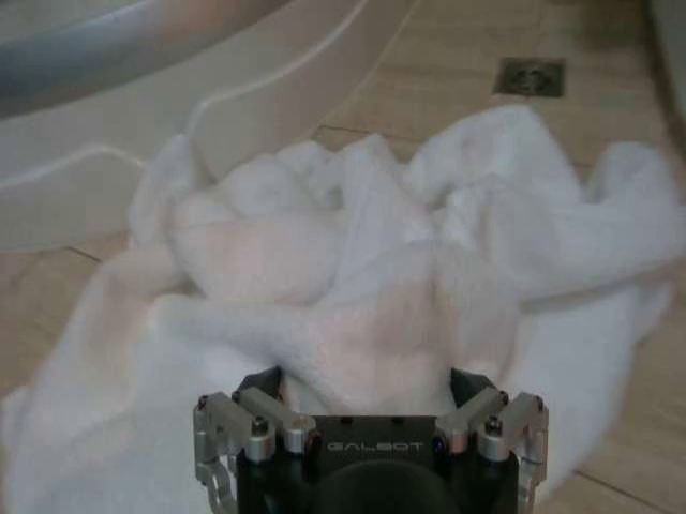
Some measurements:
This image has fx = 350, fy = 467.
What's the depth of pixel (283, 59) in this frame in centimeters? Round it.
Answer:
49cm
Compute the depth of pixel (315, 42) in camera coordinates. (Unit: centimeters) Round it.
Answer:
51cm
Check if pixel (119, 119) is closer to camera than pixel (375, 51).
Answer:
Yes
